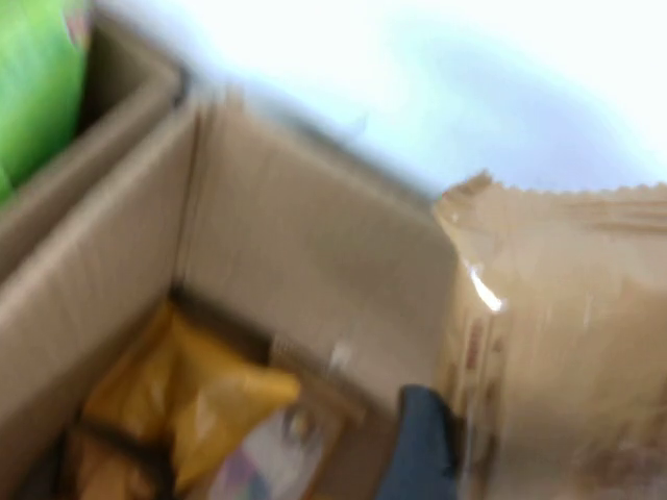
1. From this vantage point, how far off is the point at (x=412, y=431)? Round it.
10 cm.
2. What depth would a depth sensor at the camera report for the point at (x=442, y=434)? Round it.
10 cm.
